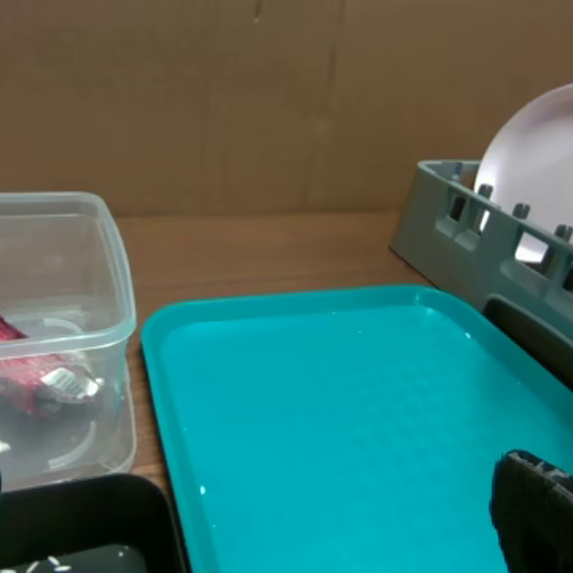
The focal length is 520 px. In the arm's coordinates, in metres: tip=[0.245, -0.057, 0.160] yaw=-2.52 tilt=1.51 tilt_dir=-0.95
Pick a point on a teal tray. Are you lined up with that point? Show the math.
Teal tray: pixel (347, 398)
Going straight down, the gripper lands: below the picture
Error right in the picture ≈ 0.090 m
Error up in the picture ≈ 0.218 m
Picture right, in the arm's axes = (cos(yaw), sin(yaw)) = (cos(-2.52), sin(-2.52)) = (-0.813, -0.582)
Picture up, in the arm's axes = (-sin(yaw), cos(yaw)) = (0.582, -0.813)
Move = error right · picture right + error up · picture up = 0.090 · (-0.813, -0.582) + 0.218 · (0.582, -0.813) = (0.054, -0.230) m
Target = tip + move = (0.245, -0.057) + (0.054, -0.230) = (0.299, -0.287) m
Distance to move = √(0.054² + (-0.230)²) = 0.236 m
Lined up (within 0.02 m)? 0.236 ≥ 0.02, so no
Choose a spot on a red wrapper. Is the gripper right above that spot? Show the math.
Red wrapper: pixel (40, 381)
Going straight down, the gripper lands: below the picture
Error right in the picture ≈ -0.089 m
Error up in the picture ≈ 0.126 m
Picture right, in the arm's axes = (cos(yaw), sin(yaw)) = (cos(-2.52), sin(-2.52)) = (-0.813, -0.582)
Picture up, in the arm's axes = (-sin(yaw), cos(yaw)) = (0.582, -0.813)
Move = error right · picture right + error up · picture up = -0.089 · (-0.813, -0.582) + 0.126 · (0.582, -0.813) = (0.146, -0.051) m
Target = tip + move = (0.245, -0.057) + (0.146, -0.051) = (0.391, -0.108) m
Distance to move = √(0.146² + (-0.051)²) = 0.155 m
Lined up (within 0.02 m)? 0.155 ≥ 0.02, so no
